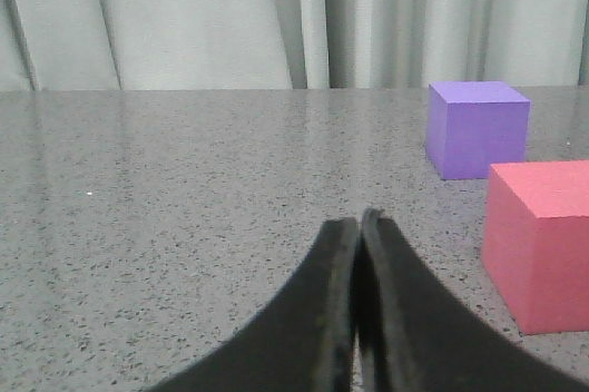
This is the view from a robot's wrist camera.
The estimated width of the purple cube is 3 in.
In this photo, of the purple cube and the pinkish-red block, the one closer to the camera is the pinkish-red block.
